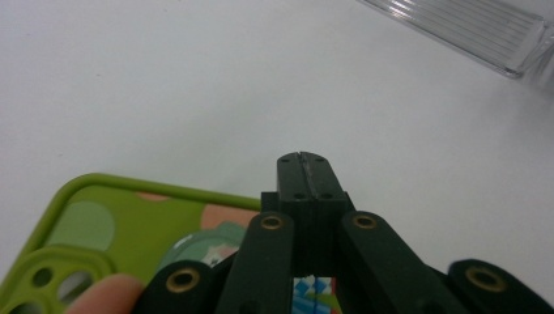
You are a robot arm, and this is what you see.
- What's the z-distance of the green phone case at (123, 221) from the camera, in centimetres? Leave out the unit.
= 12.3
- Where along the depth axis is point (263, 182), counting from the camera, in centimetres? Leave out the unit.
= 14.9
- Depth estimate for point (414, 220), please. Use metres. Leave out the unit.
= 0.144
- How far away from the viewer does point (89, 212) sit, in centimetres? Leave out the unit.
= 12.4
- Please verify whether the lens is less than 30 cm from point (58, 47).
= yes
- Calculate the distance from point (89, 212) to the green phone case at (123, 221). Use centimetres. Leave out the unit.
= 1.6
